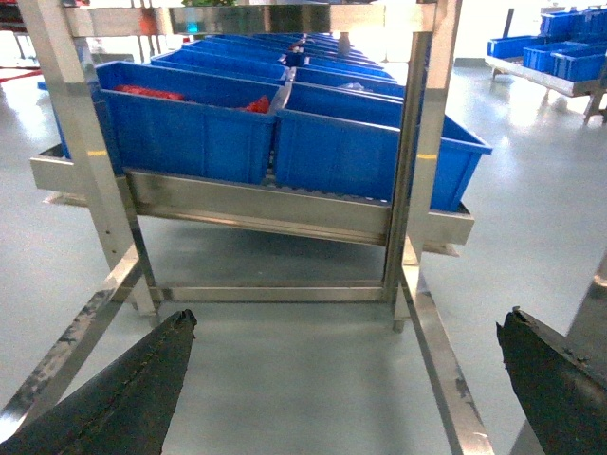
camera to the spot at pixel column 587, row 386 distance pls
2.7 in.

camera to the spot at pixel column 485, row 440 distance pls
18.0 in.

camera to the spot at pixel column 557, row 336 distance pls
3.2 in.

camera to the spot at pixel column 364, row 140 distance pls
32.6 in.

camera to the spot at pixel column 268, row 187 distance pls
33.3 in.

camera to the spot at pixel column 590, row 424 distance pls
2.7 in.

